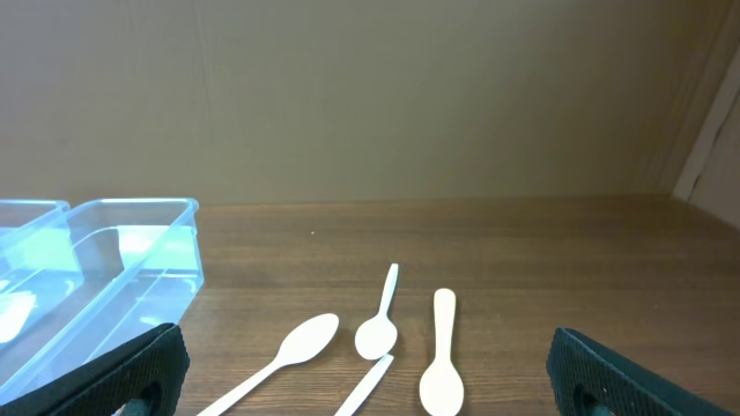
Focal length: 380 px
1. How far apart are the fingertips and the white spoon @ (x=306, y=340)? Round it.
11 inches
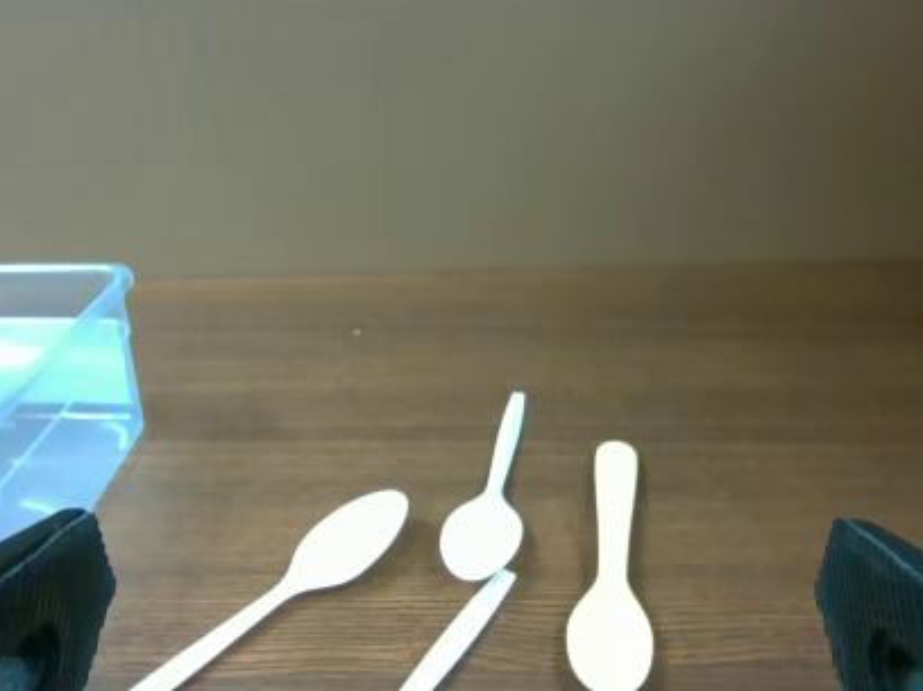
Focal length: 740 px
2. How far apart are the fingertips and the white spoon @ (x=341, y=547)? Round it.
11 inches
